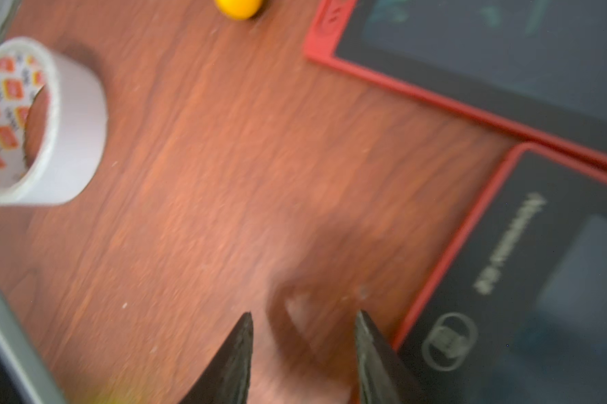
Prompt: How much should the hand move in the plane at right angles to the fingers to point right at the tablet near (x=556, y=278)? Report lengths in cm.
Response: right: 8.4, up: 2.9

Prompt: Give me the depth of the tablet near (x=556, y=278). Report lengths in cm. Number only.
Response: 7.8

